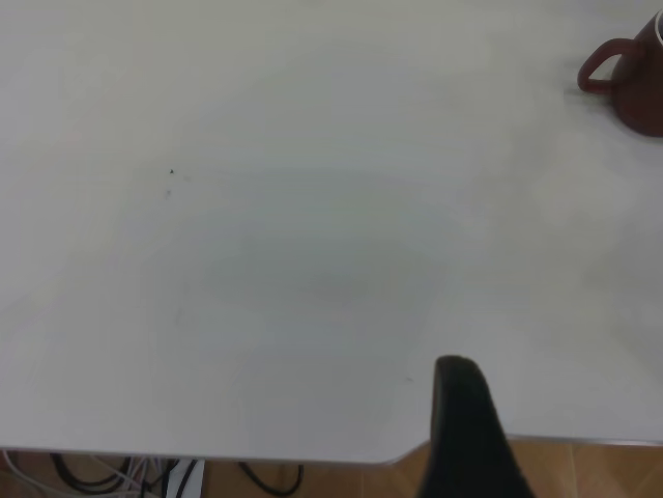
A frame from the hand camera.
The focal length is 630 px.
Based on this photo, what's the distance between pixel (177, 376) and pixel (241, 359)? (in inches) 2.0 inches or so.
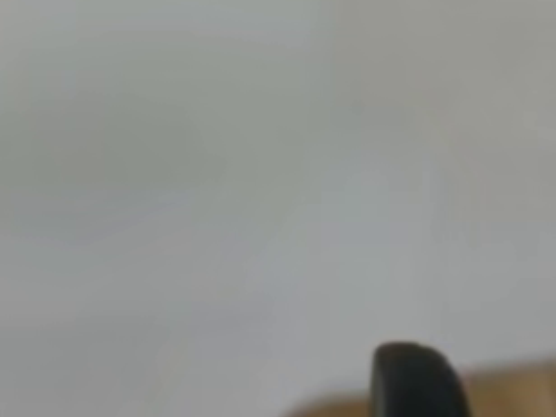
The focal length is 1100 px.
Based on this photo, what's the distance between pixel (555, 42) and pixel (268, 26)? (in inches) 5.4 inches or so.
